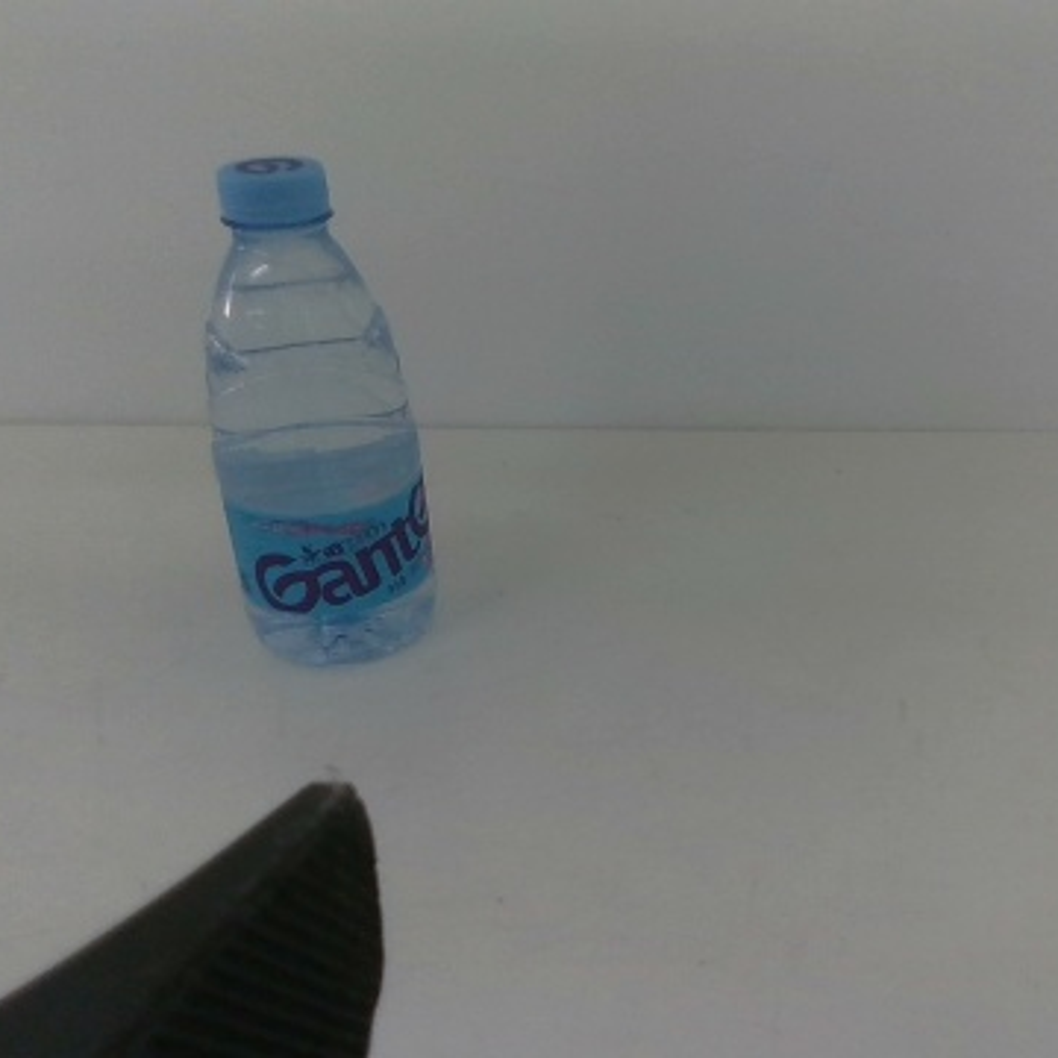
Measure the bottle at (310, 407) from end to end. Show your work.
Real size ≈ 16.6 cm
Edge pixels: (278, 156), (343, 660)
Apparent size = sqrt((343 - 278)^2 + (660 - 156)^2) = 508 px
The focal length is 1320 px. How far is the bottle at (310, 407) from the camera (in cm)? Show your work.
Depth = focal length * real size / apparent size = 1320 * 16.6 / 508 = 43.1 cm
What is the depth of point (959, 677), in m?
0.46
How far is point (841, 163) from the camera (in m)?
0.58
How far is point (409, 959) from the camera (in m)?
0.34
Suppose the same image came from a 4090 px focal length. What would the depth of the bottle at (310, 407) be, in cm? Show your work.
Depth = focal length * real size / apparent size = 4090 * 16.6 / 508 = 133.6 cm
